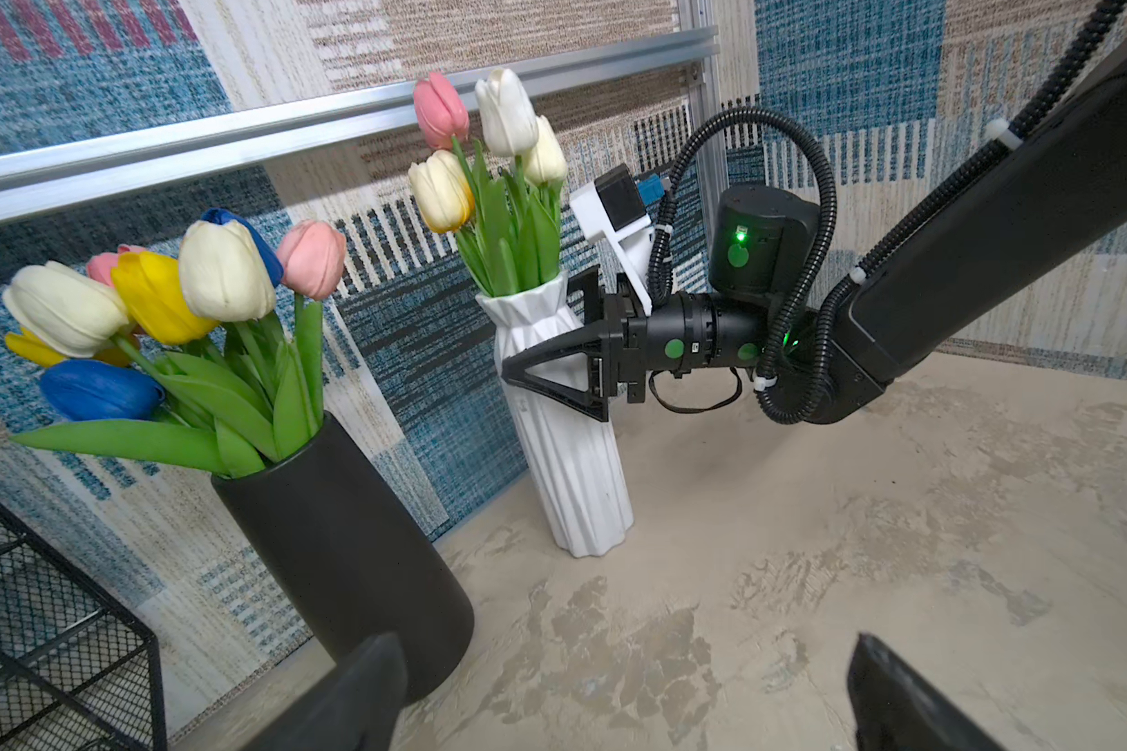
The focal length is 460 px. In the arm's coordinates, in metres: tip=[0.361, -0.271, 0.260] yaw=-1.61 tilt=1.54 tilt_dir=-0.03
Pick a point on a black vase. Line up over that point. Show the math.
Black vase: pixel (367, 580)
Where the gripper would land: below the image
Error right in the image ≈ -0.203 m
Error up in the image ≈ 0.166 m
Image right, in the arm's axes = (cos(yaw), sin(yaw)) = (cos(-1.61), sin(-1.61)) = (-0.039, -0.999)
Image up, in the arm's axes = (-sin(yaw), cos(yaw)) = (0.999, -0.039)
Move = error right · image right + error up · image up = -0.203 · (-0.039, -0.999) + 0.166 · (0.999, -0.039) = (0.174, 0.196) m
Goal = tip + move = (0.361, -0.271) + (0.174, 0.196) = (0.535, -0.075) m
Distance to move = √(0.174² + 0.196²) = 0.262 m
Already lined up (within 0.02 m)? 0.262 ≥ 0.02, so no
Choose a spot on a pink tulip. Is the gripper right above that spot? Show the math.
Pink tulip: pixel (441, 111)
Where the gripper would land: below the image
Error right in the image ≈ -0.082 m
Error up in the image ≈ 0.285 m
Image right, in the arm's axes = (cos(yaw), sin(yaw)) = (cos(-1.61), sin(-1.61)) = (-0.039, -0.999)
Image up, in the arm's axes = (-sin(yaw), cos(yaw)) = (0.999, -0.039)
Move = error right · image right + error up · image up = -0.082 · (-0.039, -0.999) + 0.285 · (0.999, -0.039) = (0.288, 0.071) m
Goal = tip + move = (0.361, -0.271) + (0.288, 0.071) = (0.649, -0.200) m
Distance to move = √(0.288² + 0.071²) = 0.297 m
Lined up (within 0.02 m)? 0.297 ≥ 0.02, so no
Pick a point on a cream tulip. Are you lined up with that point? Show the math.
Cream tulip: pixel (224, 276)
Where the gripper would land: below the image
Error right in the image ≈ -0.166 m
Error up in the image ≈ 0.157 m
Image right, in the arm's axes = (cos(yaw), sin(yaw)) = (cos(-1.61), sin(-1.61)) = (-0.039, -0.999)
Image up, in the arm's axes = (-sin(yaw), cos(yaw)) = (0.999, -0.039)
Move = error right · image right + error up · image up = -0.166 · (-0.039, -0.999) + 0.157 · (0.999, -0.039) = (0.163, 0.160) m
Goal = tip + move = (0.361, -0.271) + (0.163, 0.160) = (0.524, -0.111) m
Distance to move = √(0.163² + 0.160²) = 0.228 m
Lined up (within 0.02 m)? 0.228 ≥ 0.02, so no
